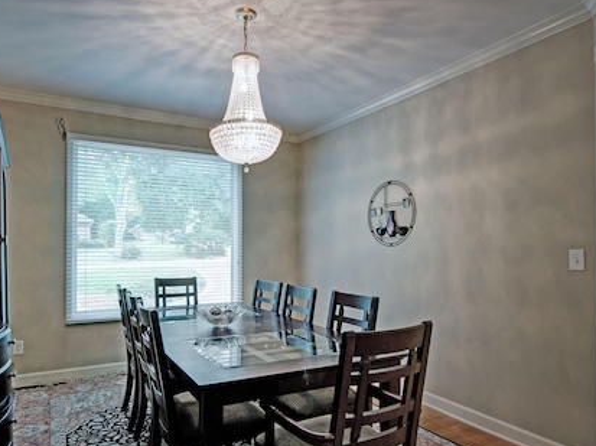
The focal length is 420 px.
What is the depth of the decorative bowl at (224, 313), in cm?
273.2
